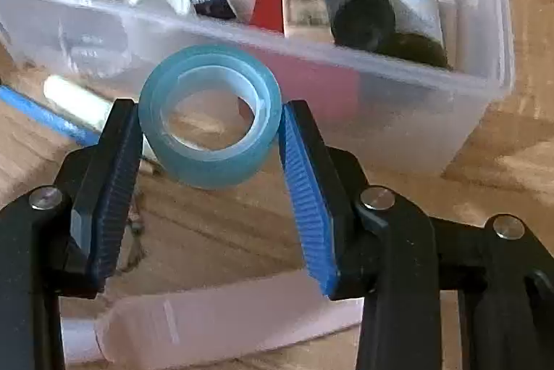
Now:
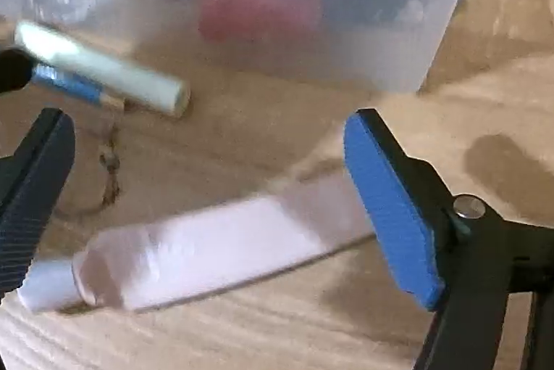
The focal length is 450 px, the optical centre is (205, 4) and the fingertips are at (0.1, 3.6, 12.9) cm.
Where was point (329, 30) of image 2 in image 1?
[363, 114]
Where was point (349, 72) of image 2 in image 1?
[377, 150]
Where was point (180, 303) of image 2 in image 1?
[198, 367]
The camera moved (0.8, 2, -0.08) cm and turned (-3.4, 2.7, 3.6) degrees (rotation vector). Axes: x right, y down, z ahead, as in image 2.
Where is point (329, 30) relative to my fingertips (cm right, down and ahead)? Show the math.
Match in image 1: (363, 114)
Lens distortion: too large to triangulate
Estimated depth ≈ 16.8 cm
Right of the camera ≈ 4.8 cm
Down from the camera ≈ 1.0 cm
Offset = (right, down, depth) - fingertips = (4.8, 1.0, 16.8) - (0.1, 3.6, 12.9) = (4.7, -2.6, 3.9) cm
If I closed now, would that point be between the fingertips? no
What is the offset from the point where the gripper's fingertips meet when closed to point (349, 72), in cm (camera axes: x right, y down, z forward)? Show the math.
Match in image 1: (377, 150)
Lens distortion: too large to triangulate
Estimated depth ≈ 18.5 cm
Right of the camera ≈ 6.2 cm
Down from the camera ≈ 2.9 cm
Offset = (right, down, depth) - fingertips = (6.2, 2.9, 18.5) - (0.1, 3.6, 12.9) = (6.1, -0.7, 5.6) cm
If I closed now, would that point be between the fingertips? no
